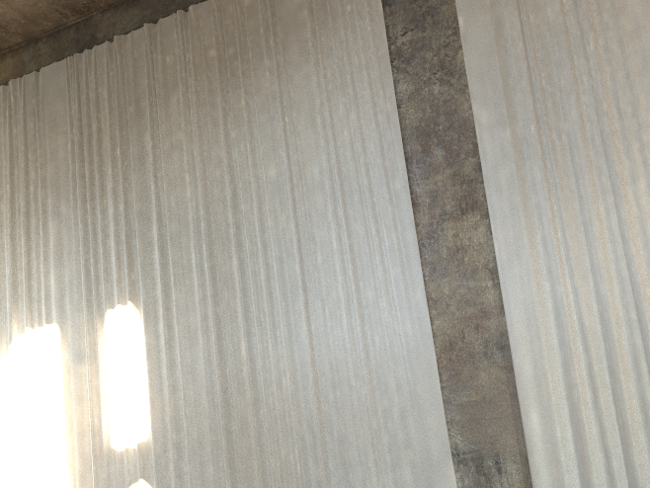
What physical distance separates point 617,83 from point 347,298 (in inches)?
158

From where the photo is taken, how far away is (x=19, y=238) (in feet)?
44.6

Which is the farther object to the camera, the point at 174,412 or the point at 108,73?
the point at 108,73

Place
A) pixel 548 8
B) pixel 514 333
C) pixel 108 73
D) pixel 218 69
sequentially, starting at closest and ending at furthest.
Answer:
1. pixel 514 333
2. pixel 548 8
3. pixel 218 69
4. pixel 108 73

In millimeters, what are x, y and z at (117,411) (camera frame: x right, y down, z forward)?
(-2936, 2360, 12033)

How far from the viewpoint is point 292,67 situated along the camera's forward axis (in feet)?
39.8

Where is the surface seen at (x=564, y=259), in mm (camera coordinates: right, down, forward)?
(2722, 183, 9961)

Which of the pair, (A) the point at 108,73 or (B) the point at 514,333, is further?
(A) the point at 108,73

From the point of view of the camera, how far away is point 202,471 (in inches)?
442

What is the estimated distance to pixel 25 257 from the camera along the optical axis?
13351 millimetres

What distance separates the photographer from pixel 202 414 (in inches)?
450

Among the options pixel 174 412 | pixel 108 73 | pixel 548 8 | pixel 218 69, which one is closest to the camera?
pixel 548 8

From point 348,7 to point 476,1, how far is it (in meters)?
1.77

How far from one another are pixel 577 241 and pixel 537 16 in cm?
285

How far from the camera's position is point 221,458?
11.2m

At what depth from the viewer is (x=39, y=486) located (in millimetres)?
12311

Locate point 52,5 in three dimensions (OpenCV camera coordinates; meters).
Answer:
(-4.24, -3.69, 13.84)

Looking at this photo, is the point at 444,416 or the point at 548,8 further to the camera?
the point at 548,8

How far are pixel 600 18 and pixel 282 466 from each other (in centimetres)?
660

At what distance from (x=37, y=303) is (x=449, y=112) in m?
6.76

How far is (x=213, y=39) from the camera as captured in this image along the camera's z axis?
1282cm

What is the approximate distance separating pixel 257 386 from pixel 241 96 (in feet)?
13.5

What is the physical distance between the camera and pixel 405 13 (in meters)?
11.8
